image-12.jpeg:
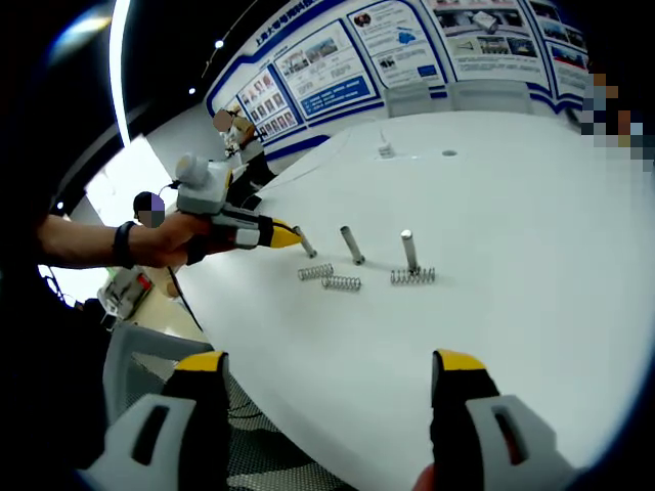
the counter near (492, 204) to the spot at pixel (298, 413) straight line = 374 mm
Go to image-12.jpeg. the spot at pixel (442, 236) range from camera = 261 mm
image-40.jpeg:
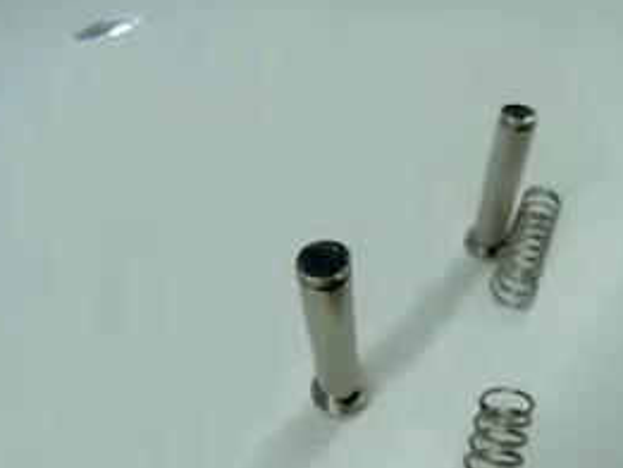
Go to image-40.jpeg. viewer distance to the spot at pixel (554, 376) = 138 mm
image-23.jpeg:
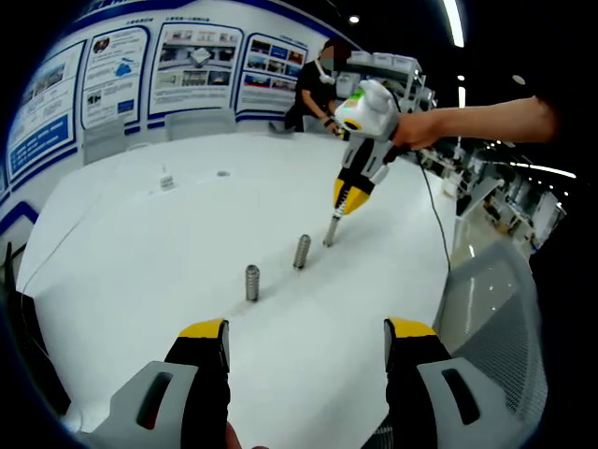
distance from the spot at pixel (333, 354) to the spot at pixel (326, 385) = 40 mm
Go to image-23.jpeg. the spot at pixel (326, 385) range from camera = 160 mm
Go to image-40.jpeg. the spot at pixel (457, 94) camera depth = 260 mm
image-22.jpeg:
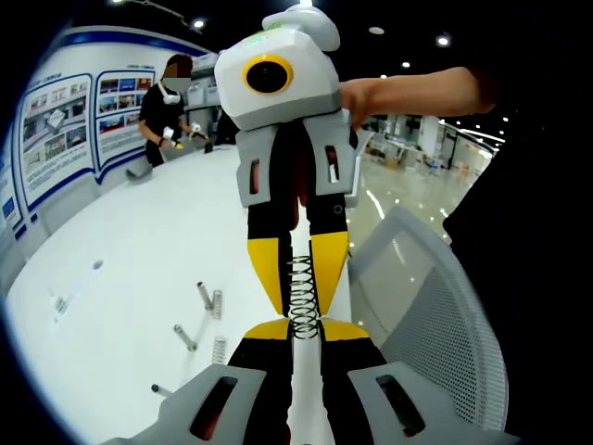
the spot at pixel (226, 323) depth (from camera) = 264 mm
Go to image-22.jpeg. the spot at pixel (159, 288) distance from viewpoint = 290 mm
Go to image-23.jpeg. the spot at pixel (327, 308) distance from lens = 245 mm
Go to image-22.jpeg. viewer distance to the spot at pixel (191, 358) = 200 mm
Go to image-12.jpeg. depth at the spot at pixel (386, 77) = 1565 mm
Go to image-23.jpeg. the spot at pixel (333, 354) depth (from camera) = 192 mm
